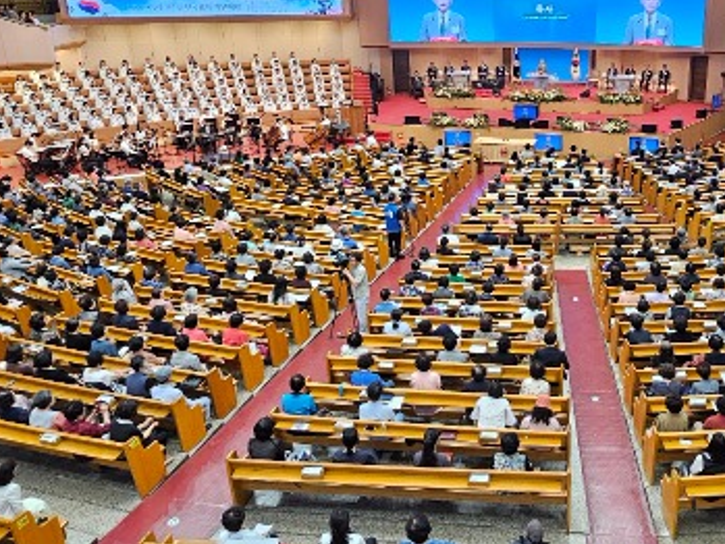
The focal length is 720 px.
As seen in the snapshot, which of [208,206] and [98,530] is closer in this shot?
[98,530]

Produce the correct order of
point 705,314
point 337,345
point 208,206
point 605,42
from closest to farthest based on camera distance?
point 705,314 → point 337,345 → point 208,206 → point 605,42

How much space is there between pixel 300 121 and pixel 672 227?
61.9 ft

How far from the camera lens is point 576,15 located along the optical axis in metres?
29.9

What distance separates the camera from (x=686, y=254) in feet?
42.3

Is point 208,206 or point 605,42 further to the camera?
point 605,42

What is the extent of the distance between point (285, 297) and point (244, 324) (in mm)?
933

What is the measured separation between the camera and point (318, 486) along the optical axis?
7.96 metres

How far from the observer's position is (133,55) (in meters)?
33.1

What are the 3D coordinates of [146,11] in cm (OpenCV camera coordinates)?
(-842, -1072, 3142)

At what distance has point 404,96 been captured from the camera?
34621mm

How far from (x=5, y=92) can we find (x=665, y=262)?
977 inches

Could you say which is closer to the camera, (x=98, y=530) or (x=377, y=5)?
(x=98, y=530)

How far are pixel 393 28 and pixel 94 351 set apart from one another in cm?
2557

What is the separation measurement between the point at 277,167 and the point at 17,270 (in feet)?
27.4

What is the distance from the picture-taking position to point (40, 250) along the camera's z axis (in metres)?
16.0

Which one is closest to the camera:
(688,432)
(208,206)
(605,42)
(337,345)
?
(688,432)

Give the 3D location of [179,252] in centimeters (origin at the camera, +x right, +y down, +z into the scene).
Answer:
(-337, -44, 1529)

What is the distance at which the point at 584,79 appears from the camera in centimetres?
3213

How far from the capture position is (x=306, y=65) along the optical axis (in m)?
33.9

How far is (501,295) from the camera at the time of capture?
11.9 metres

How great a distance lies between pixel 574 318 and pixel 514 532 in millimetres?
5559

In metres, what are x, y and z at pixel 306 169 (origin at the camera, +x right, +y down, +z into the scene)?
(-1.42, -2.96, 21.14)
